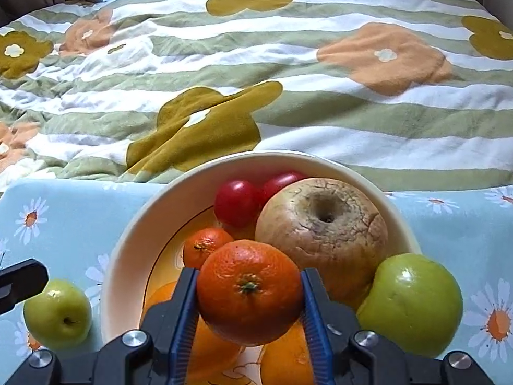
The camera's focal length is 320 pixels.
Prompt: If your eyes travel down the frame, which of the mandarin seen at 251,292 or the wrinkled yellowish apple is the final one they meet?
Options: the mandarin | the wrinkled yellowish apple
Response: the mandarin

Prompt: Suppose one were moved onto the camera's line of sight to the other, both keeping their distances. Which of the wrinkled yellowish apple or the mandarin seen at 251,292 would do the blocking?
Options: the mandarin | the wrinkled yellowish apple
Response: the mandarin

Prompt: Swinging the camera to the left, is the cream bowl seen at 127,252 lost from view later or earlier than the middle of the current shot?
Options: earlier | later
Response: later

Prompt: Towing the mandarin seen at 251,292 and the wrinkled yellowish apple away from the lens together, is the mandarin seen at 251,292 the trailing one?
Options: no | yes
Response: yes

